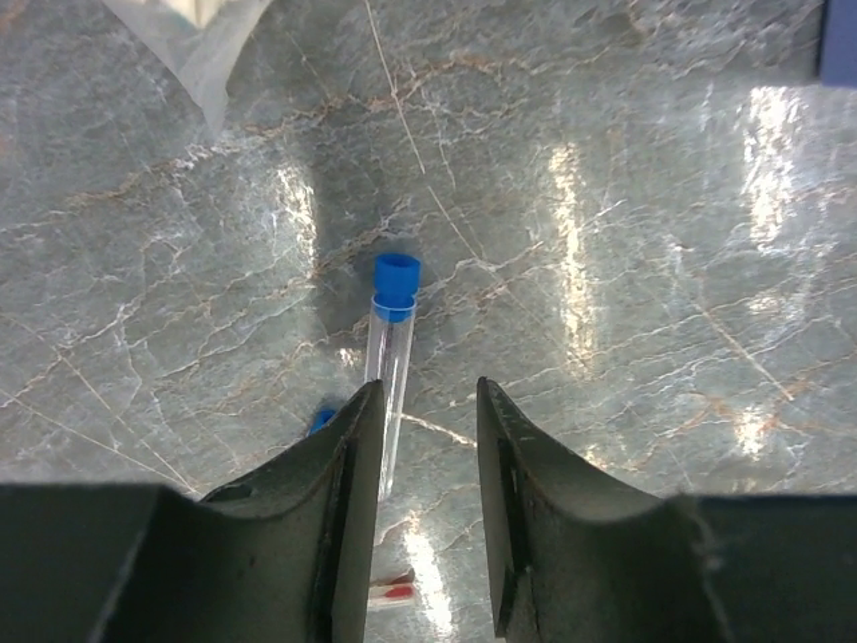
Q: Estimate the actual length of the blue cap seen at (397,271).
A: 1.9 centimetres
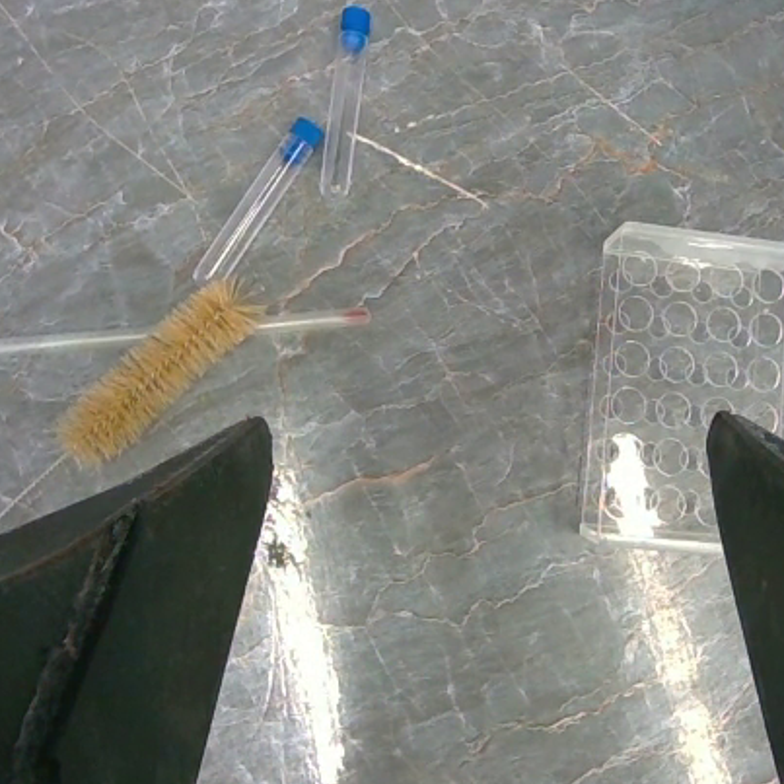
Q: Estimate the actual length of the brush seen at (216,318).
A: 8.9 centimetres
